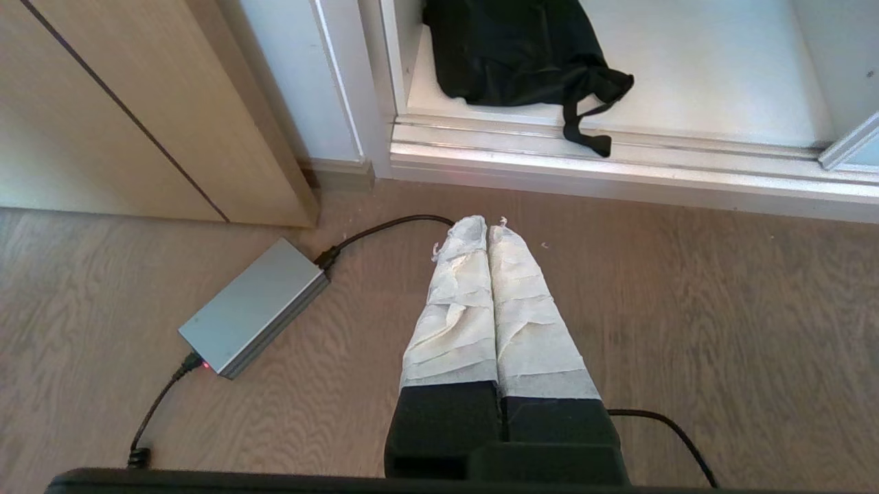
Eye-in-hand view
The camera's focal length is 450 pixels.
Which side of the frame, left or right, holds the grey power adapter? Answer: Left.
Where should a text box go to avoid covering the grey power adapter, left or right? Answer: Right.
